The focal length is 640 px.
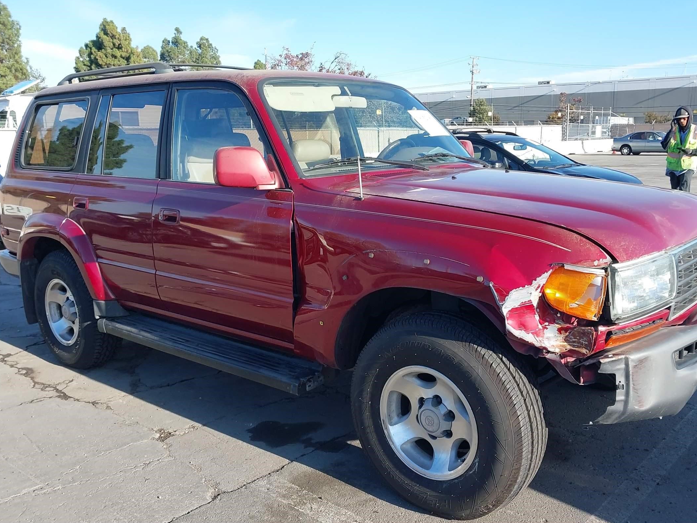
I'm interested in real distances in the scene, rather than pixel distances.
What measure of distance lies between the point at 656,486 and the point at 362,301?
1705 millimetres

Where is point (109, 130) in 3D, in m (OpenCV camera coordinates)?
(-1.69, -0.92, 4.56)

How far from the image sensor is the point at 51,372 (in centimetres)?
498

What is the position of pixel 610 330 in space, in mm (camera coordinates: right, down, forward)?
(1064, 282, 2551)

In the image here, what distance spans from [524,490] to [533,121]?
209ft

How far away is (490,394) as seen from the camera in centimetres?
257

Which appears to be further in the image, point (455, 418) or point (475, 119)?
point (475, 119)

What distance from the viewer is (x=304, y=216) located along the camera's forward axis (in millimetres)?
3223

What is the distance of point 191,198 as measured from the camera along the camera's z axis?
12.4 ft

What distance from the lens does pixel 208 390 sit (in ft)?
14.9

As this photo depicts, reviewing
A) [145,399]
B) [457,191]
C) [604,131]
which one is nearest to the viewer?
[457,191]

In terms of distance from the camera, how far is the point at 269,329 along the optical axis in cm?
355

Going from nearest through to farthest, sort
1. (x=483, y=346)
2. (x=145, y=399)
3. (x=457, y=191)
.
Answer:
(x=483, y=346), (x=457, y=191), (x=145, y=399)

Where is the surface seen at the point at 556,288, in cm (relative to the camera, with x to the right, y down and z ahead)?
(83, 11, 250)

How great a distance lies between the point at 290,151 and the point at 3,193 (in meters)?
3.24

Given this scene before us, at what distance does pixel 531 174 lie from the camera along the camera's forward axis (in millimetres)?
3828

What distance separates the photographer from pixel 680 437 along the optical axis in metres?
3.52

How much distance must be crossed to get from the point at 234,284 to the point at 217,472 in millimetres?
1017

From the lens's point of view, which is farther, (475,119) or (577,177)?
(475,119)

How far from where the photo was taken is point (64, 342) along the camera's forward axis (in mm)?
4990

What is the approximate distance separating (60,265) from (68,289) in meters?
0.19

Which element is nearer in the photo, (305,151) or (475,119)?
(305,151)

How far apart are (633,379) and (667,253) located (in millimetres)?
608
